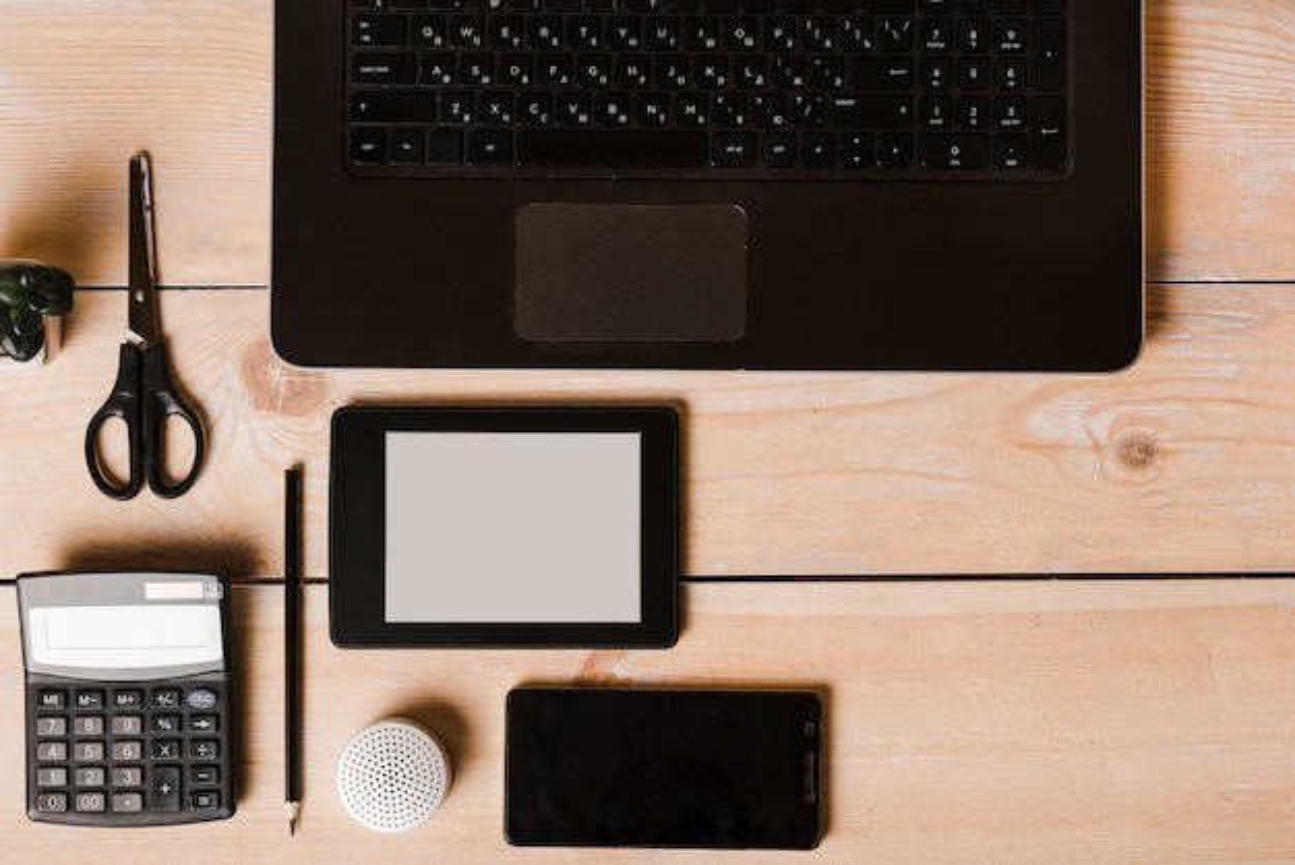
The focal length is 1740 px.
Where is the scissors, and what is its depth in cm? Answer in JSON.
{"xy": [143, 373], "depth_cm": 84.9}
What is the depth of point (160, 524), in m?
0.855
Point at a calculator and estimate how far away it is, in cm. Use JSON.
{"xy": [127, 698], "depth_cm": 82.7}
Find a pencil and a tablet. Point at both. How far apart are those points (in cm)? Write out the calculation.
Pencil: at (292, 638), depth ~ 84.7 cm
Tablet: at (503, 528), depth ~ 84.4 cm
Gap across the image ~ 11.6 cm
Depth gap = 84.7 - 84.4 = 0.3 cm
Straight-line distance = sqrt(gap across the image**2 + depth gap**2) = sqrt(11.6**2 + 0.3**2) = 11.6 cm
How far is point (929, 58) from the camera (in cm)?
81.2
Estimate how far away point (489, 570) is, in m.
0.845
